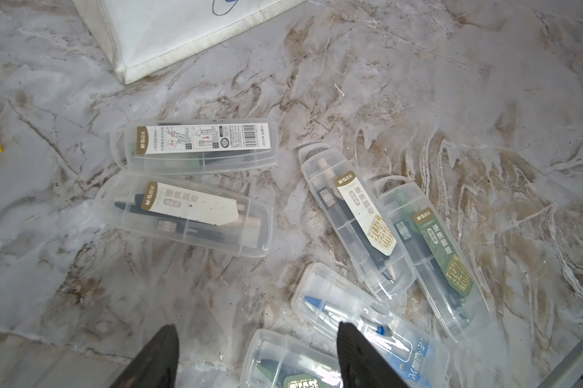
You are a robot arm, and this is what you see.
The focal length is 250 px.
<question>What is the projected distance from the fingertips to the green label @ (434,233) along the approach direction in inches? Format: JSON</question>
<answer>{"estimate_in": 4.6}</answer>
<question>find the forward offset of the case @ (329,300) from the fingertips along the gripper's axis
Answer in inches. Format: JSON</question>
<answer>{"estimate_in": 3.0}</answer>
<question>In order to align with the case @ (329,300), should the arm translate left or right? Format: JSON</question>
<answer>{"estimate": "right"}</answer>
